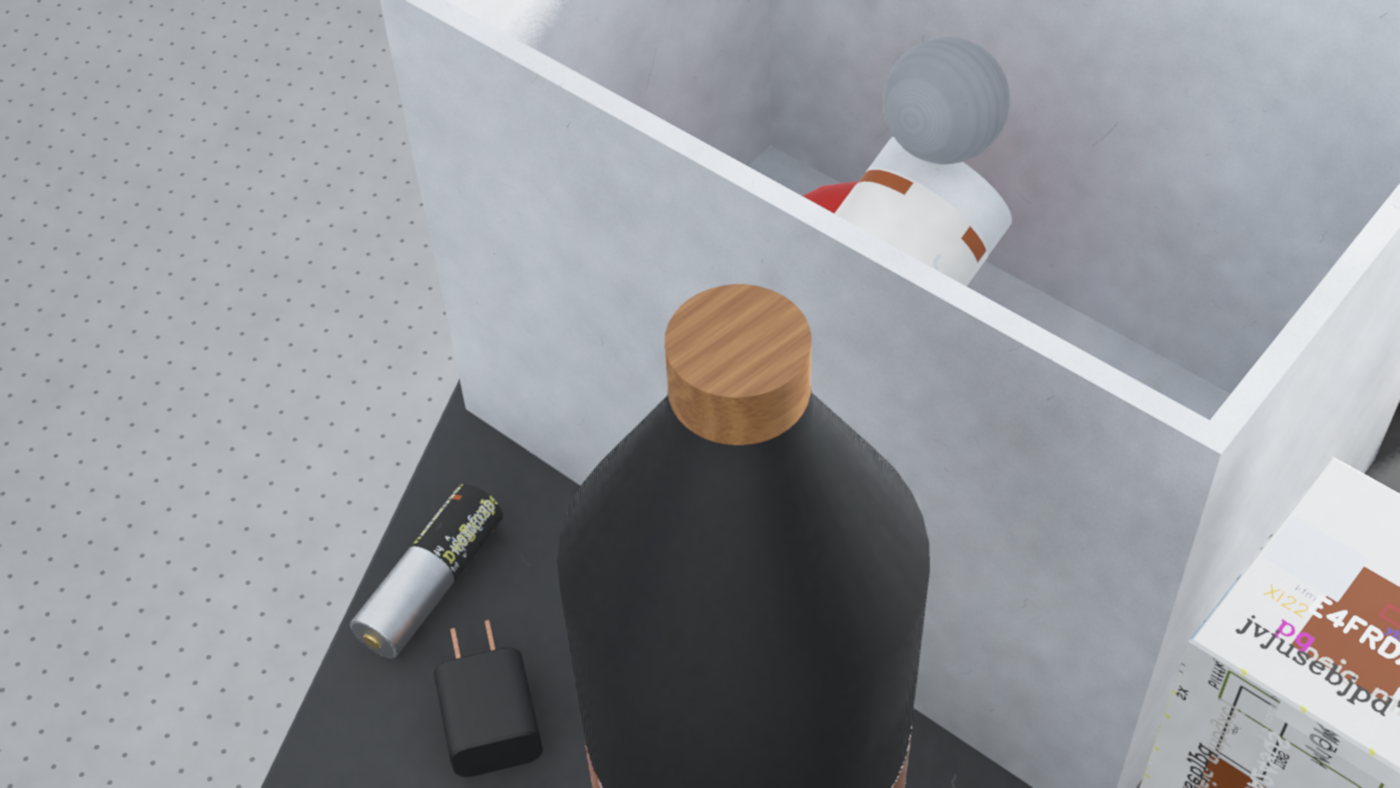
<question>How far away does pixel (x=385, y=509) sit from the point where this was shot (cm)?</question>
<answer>~175.7 centimeters</answer>
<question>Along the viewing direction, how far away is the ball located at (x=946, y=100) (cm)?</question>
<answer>~62.3 centimeters</answer>
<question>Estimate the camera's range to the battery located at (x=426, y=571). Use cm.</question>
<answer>~70.0 centimeters</answer>
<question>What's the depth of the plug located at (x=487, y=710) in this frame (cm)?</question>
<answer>~66.1 centimeters</answer>
